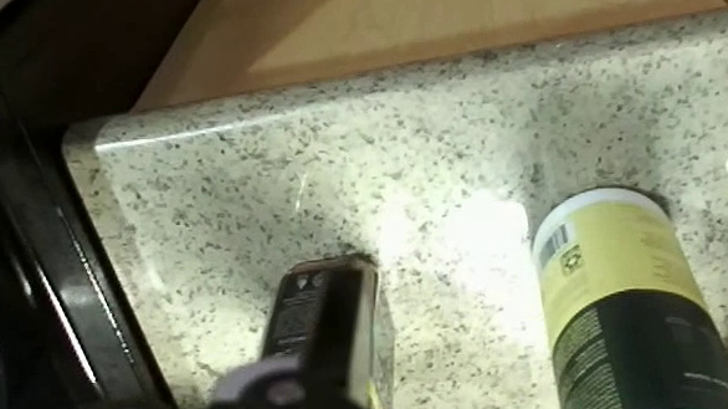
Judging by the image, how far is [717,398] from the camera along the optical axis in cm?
36.5

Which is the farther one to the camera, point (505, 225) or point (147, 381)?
point (147, 381)

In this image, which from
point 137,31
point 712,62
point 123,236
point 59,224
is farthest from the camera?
point 137,31

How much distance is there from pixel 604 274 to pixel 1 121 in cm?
31.1

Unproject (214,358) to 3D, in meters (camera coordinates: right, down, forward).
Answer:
(-0.094, 0.099, 0.592)

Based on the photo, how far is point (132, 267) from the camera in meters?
0.560

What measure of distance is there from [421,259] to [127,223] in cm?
17.3

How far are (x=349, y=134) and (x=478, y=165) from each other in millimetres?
75

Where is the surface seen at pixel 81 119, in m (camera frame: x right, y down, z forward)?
(-0.165, -0.050, 0.557)

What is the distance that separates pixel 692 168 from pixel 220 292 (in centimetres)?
29.0

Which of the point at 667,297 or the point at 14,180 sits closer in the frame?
the point at 667,297

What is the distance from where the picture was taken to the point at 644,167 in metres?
0.508

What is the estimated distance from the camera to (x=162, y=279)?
1.844 feet

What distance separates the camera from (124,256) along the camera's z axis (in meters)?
0.556

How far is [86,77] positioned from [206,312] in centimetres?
16.1

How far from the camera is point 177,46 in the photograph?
719 millimetres

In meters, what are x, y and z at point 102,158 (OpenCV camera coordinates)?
(-0.144, -0.025, 0.522)

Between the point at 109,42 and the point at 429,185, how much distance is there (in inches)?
9.62

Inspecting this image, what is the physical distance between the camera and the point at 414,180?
520 mm

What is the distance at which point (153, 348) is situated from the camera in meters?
0.590

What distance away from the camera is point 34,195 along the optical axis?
495mm

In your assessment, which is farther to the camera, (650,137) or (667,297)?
(650,137)

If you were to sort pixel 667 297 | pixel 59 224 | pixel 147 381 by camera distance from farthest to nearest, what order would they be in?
pixel 147 381, pixel 59 224, pixel 667 297
